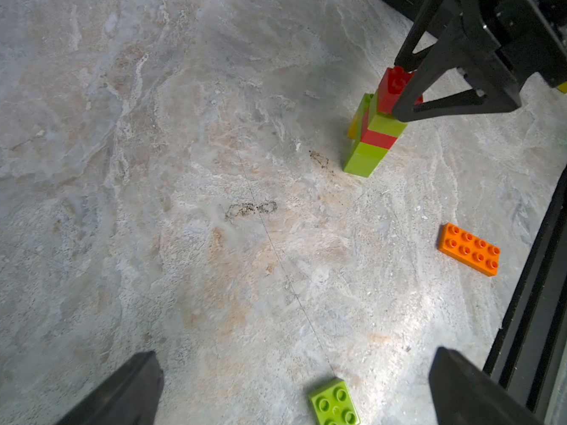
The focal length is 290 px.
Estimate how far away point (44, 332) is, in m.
0.24
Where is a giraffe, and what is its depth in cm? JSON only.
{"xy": [375, 132], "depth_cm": 28.2}
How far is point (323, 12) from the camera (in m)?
0.44
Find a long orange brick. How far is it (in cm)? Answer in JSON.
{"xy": [470, 250], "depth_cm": 31.6}
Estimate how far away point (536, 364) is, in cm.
28.3
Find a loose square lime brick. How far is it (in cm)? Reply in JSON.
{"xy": [333, 411], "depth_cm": 24.3}
